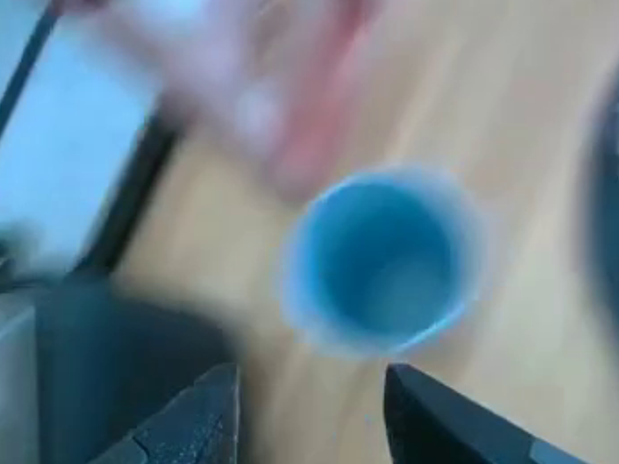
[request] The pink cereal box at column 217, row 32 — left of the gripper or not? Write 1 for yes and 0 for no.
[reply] 1
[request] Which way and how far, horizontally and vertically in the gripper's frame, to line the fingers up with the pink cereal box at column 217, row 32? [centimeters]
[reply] left by 2.8 centimeters / up by 7.3 centimeters
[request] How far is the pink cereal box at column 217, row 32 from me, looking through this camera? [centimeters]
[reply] 25.1 centimeters
